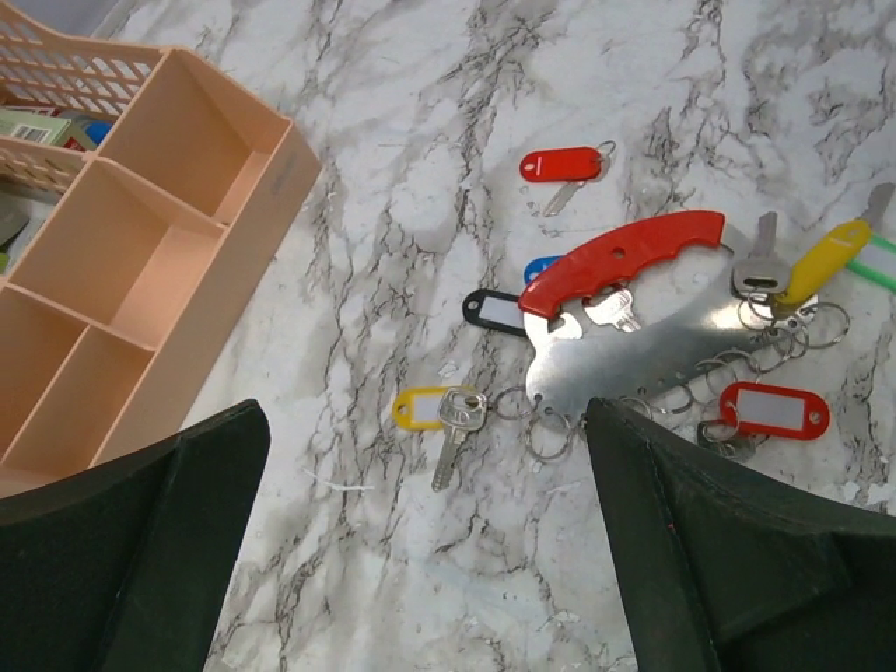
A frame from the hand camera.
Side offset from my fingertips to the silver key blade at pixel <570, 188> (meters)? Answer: For the silver key blade at pixel <570, 188>: 0.078 meters to the right.
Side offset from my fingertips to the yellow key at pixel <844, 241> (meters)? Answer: For the yellow key at pixel <844, 241>: 0.190 meters to the right.
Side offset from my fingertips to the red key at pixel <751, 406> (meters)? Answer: For the red key at pixel <751, 406>: 0.143 meters to the right.
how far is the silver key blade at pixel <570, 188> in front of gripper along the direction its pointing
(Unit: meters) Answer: The silver key blade at pixel <570, 188>: 0.196 meters.
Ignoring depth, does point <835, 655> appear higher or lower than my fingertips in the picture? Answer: In the picture, point <835, 655> appears lower than the fingertips.
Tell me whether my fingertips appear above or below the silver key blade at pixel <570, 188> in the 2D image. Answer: The fingertips appear below the silver key blade at pixel <570, 188> in the 2D image.
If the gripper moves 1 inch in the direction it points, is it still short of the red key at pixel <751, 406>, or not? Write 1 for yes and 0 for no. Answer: 1
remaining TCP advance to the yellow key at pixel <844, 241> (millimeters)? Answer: I'd say 114 millimeters.
